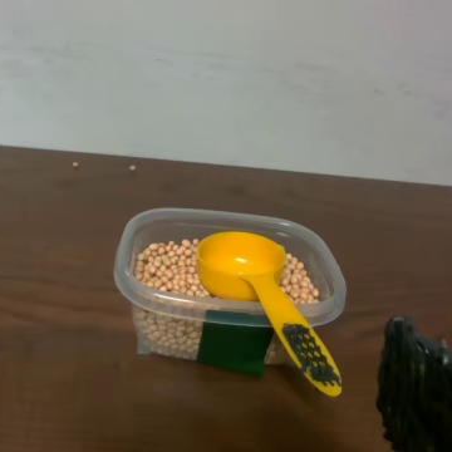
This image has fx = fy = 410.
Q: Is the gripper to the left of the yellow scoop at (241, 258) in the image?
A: Yes
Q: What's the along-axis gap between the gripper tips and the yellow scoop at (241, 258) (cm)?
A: Around 20.2 cm to go.
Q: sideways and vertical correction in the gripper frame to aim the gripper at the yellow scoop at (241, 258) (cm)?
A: The gripper should go 5.4 cm to the right and 8.2 cm down.
